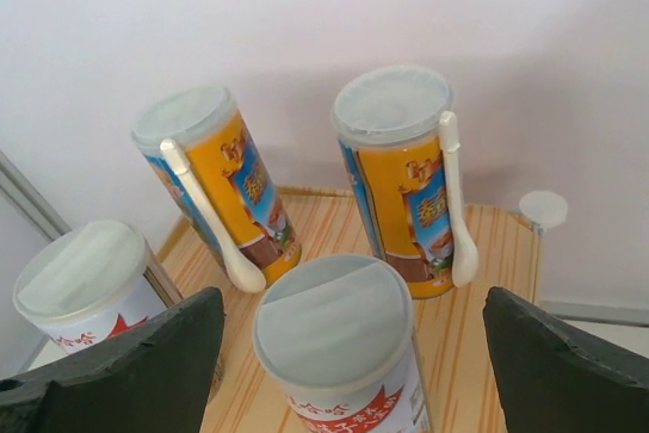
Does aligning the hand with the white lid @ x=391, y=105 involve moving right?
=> Yes.
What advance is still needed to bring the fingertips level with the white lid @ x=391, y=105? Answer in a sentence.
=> That'd be 12.3 centimeters.
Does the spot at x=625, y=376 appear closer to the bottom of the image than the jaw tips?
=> Yes.
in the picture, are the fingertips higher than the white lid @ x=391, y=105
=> No.
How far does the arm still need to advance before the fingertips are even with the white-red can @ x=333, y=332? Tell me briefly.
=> Estimated 0.5 centimeters.
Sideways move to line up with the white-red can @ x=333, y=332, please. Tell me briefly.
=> Best guess: 0.8 centimeters to the left.
